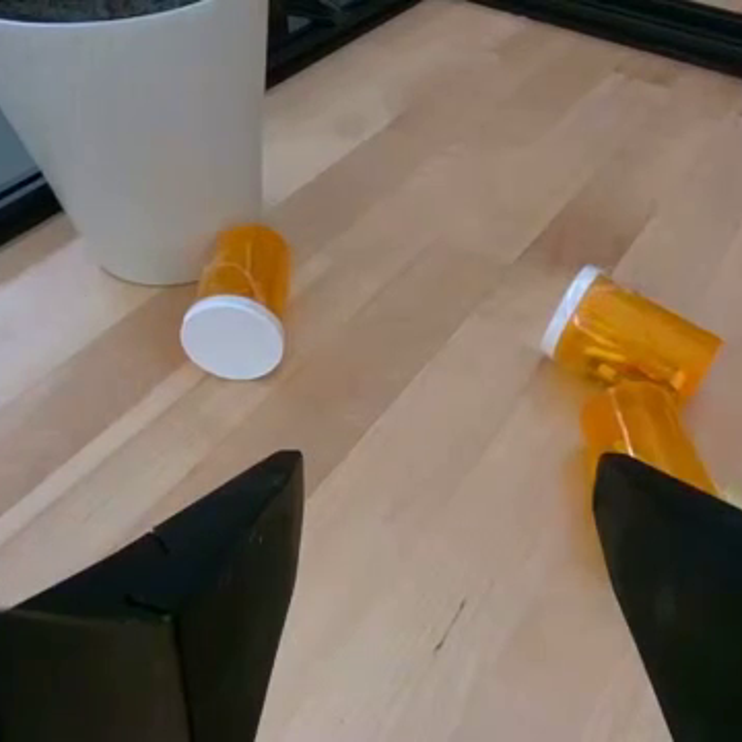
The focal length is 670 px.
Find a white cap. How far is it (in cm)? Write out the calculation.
Pixel: (231, 332)
Edge pixels: (182, 331), (282, 343)
Size in the image = sqrt((282 - 182)^2 + (343 - 331)^2) = 101 px
Physical size ≈ 4.4 cm
Distance = focal length * physical size / size in the image = 670 * 4.4 / 101 = 29.2 cm
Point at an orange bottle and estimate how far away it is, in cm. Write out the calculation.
Pixel: (617, 339)
Edge pixels: (559, 305), (698, 385)
Size in the image = sqrt((698 - 559)^2 + (385 - 305)^2) = 160 px
Physical size ≈ 6.9 cm
Distance = focal length * physical size / size in the image = 670 * 6.9 / 160 = 28.9 cm
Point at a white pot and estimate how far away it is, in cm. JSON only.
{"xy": [126, 93], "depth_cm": 26.2}
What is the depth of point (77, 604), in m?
0.061
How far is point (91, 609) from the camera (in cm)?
6.1
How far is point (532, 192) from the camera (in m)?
0.420
